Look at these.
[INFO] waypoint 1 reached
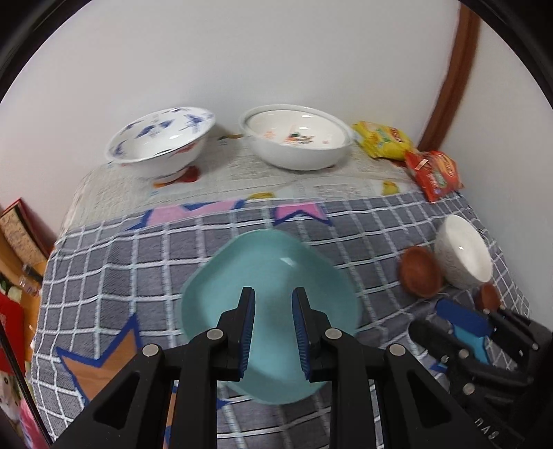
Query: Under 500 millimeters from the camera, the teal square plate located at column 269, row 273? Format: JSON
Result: {"result": true}
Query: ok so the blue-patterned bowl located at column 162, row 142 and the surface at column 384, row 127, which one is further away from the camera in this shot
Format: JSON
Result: {"result": "surface at column 384, row 127"}
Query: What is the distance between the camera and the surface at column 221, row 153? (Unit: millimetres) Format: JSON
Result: {"result_mm": 363}
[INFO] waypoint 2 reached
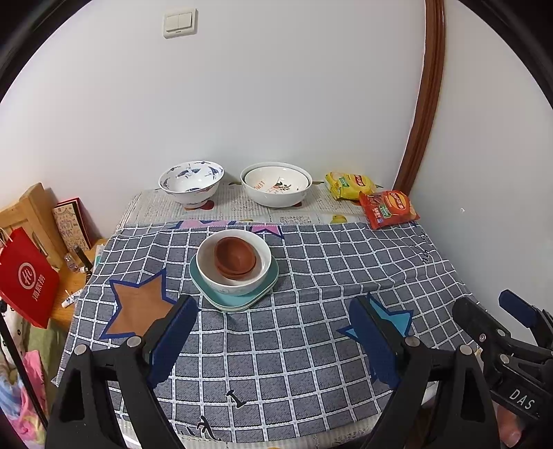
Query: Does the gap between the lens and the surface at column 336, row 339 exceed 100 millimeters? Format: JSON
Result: {"result": true}
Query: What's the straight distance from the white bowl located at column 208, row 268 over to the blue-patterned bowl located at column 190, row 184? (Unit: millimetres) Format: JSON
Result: {"result_mm": 362}
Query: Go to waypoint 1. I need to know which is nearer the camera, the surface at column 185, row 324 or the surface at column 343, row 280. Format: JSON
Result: {"result": "surface at column 185, row 324"}
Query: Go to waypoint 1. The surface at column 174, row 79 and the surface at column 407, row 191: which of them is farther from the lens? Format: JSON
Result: {"result": "surface at column 407, row 191"}
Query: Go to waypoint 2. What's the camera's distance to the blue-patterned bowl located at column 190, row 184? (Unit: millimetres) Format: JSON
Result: {"result_mm": 590}
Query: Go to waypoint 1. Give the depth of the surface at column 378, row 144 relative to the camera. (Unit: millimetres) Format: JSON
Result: {"result_mm": 377}
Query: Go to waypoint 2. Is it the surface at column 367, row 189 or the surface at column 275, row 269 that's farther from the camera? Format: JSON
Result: {"result": "surface at column 367, row 189"}
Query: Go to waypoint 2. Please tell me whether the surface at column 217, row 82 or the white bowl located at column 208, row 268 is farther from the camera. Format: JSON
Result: {"result": "surface at column 217, row 82"}
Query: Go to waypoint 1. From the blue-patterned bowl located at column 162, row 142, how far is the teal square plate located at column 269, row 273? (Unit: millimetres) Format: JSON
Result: {"result_mm": 322}
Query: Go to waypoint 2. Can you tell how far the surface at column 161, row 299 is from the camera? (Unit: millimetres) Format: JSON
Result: {"result_mm": 330}
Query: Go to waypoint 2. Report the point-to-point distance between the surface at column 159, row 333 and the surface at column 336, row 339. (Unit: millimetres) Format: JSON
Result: {"result_mm": 307}
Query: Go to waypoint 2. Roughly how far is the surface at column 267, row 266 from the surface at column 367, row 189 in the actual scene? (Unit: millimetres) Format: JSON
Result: {"result_mm": 466}
